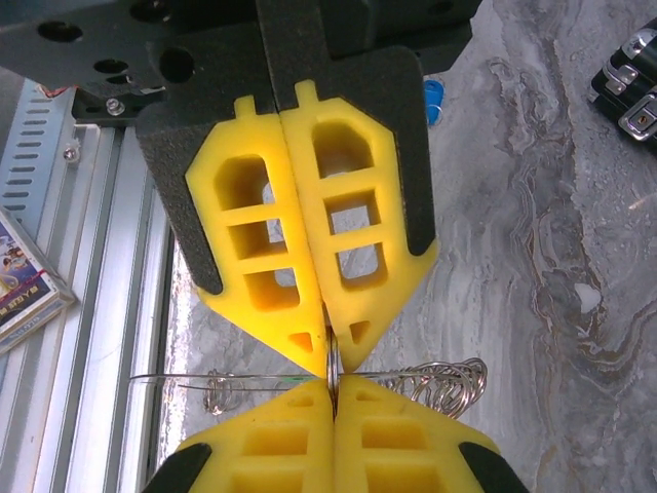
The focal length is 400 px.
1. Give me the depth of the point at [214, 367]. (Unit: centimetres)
25.5 centimetres.
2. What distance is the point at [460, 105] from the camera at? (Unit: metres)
0.342 metres.
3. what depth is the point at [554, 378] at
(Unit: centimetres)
26.1 centimetres.
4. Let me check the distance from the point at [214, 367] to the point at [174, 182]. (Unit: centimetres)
20.5 centimetres.
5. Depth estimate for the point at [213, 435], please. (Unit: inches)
2.6 inches.
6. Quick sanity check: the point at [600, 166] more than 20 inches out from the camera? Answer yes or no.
No.
